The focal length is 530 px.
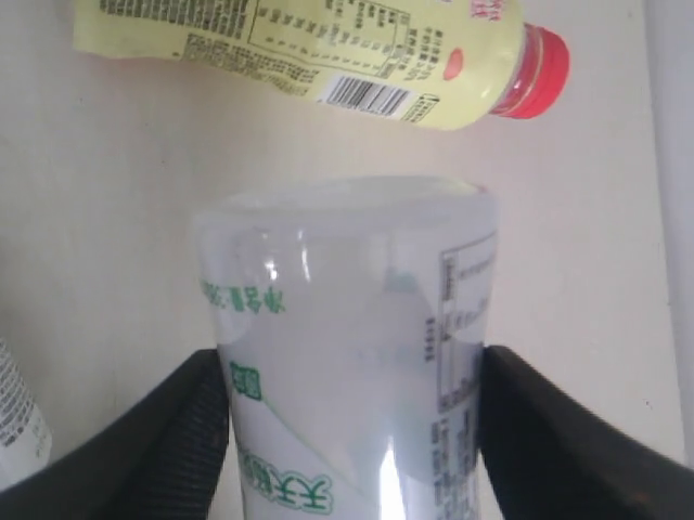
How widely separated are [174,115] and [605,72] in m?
0.242

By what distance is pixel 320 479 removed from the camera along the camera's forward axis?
0.091 metres

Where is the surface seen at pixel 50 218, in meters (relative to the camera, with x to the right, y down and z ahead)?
(-0.110, -0.008, 0.201)

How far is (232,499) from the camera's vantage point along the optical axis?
233mm

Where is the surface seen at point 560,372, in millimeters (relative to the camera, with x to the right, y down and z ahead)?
(123, 75, 308)

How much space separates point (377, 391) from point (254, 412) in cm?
2.3

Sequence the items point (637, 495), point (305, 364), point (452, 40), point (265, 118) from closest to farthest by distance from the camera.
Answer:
point (637, 495) < point (305, 364) < point (452, 40) < point (265, 118)

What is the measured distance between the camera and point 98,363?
0.209m

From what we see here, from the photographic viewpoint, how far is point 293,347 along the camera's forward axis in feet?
0.280

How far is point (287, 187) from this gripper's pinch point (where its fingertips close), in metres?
0.124

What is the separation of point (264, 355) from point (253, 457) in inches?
0.94

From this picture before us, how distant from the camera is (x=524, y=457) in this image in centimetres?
9.3

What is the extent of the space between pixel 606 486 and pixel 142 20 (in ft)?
0.563

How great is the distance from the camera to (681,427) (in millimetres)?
358

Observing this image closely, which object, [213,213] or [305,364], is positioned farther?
[213,213]

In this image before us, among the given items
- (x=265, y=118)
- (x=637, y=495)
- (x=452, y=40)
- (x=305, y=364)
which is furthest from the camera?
(x=265, y=118)

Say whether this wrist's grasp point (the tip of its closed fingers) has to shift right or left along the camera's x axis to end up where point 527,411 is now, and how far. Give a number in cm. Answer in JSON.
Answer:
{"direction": "right", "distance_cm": 2.9}

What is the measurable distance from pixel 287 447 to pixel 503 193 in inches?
8.80

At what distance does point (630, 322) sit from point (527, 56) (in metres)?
0.196

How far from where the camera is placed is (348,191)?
220 mm

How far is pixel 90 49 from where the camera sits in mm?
175

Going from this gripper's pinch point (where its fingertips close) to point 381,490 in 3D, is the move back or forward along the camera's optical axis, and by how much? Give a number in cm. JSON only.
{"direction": "back", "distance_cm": 2.9}

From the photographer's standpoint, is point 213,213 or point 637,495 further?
point 213,213

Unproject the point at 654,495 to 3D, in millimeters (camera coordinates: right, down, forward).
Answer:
(37, 30, 64)

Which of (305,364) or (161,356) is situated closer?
(305,364)

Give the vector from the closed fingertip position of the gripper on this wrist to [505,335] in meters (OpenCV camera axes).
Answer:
(0.085, 0.018, 0.170)

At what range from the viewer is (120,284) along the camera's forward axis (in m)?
0.211
